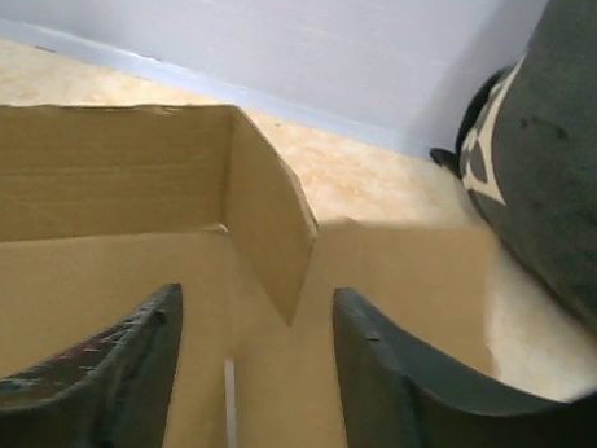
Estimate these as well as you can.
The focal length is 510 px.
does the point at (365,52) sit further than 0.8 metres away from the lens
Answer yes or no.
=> No
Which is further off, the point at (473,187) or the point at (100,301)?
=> The point at (473,187) is further.
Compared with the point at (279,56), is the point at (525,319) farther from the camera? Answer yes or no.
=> No
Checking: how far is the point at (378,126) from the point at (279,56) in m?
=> Straight line: 0.132 metres.
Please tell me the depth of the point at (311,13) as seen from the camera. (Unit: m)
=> 0.512 metres from the camera.
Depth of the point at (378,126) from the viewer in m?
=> The depth is 0.567 metres.
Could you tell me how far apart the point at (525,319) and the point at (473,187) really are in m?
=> Best guess: 0.121 metres.
